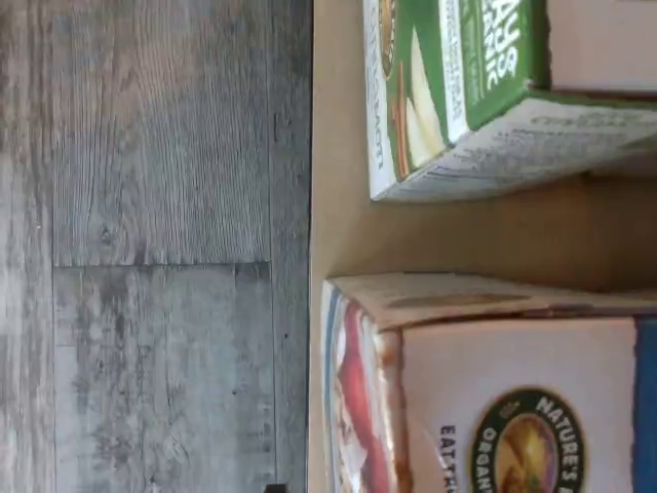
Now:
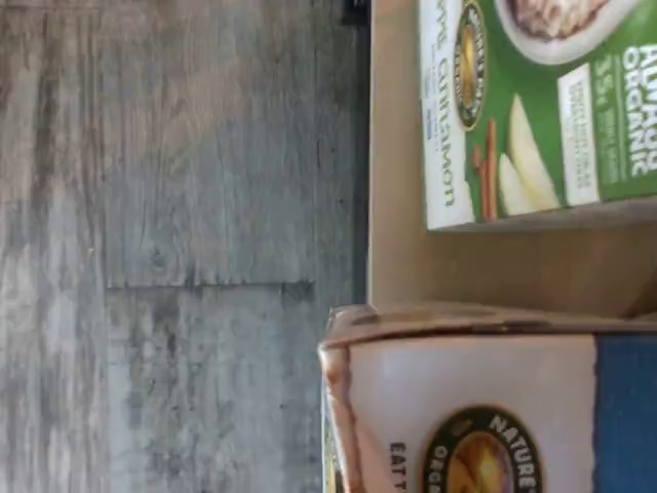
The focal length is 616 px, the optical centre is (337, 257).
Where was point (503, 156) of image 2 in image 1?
[408, 101]
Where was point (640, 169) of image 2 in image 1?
[492, 81]
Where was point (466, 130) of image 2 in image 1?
[386, 80]
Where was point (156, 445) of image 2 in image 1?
[103, 430]
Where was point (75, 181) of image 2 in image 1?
[24, 157]
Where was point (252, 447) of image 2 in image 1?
[203, 434]
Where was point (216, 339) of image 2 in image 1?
[166, 321]
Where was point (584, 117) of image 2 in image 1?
[455, 34]
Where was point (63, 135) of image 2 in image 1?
[12, 109]
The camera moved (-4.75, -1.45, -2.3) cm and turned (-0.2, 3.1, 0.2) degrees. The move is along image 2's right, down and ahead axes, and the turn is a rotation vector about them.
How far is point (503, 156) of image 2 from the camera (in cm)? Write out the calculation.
In image 1: (408, 101)
Lens distortion: small
Without the rotation = (408, 101) rotated by (0.2, -3.1, -0.2) degrees = (374, 99)
Parallax in x = 374 - 503 = -129 px
Pixels from centre = 374 - 337 = 37 px
Depth = (focal length * move right - pixels from centre * move ahead) / parallax = (616 * (-4.75) - 37 * (-2.3)) / (-129) = (-2926 - (-85.1)) / (-129) = -2840.9 / (-129) = 22.0 cm
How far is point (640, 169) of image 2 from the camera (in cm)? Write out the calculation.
In image 1: (492, 81)
Lens distortion: small
Without the rotation = (492, 81) rotated by (0.2, -3.1, -0.2) degrees = (457, 80)
Parallax in x = 457 - 640 = -183 px
Pixels from centre = 457 - 337 = 120 px
Depth = (focal length * move right - pixels from centre * move ahead) / parallax = (616 * (-4.75) - 120 * (-2.3)) / (-183) = (-2926 - (-276)) / (-183) = -2650 / (-183) = 14.5 cm
